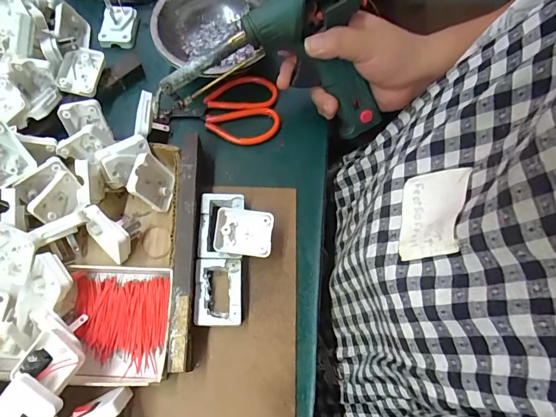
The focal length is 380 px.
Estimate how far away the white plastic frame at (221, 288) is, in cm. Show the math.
Opposite edges: (218, 257), (218, 326)
Physical span ≈ 6.0 cm
Span in pixels = 326 - 257 = 69 px
Distance from the camera = focal length * physical span / span in pixels = 380 * 6.0 / 69 = 33.0 cm
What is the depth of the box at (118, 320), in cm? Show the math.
Opposite edges: (118, 268), (118, 385)
Physical span ≈ 9.9 cm
Span in pixels = 385 - 268 = 117 px
Distance from the camera = focal length * physical span / span in pixels = 380 * 9.9 / 117 = 32.2 cm
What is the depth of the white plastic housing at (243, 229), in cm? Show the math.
Opposite edges: (214, 233), (272, 233)
Physical span ≈ 5.0 cm
Span in pixels = 272 - 214 = 58 px
Distance from the camera = focal length * physical span / span in pixels = 380 * 5.0 / 58 = 32.8 cm
